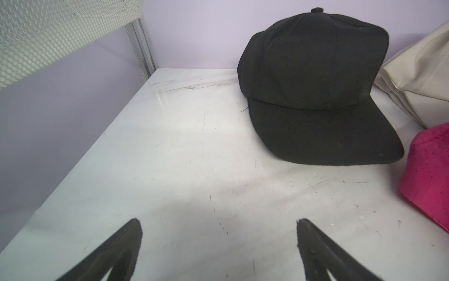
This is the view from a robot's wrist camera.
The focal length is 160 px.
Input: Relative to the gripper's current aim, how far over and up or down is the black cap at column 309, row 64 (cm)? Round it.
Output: 11 cm right, then 8 cm up
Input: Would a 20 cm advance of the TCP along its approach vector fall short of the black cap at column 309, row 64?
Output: Nope
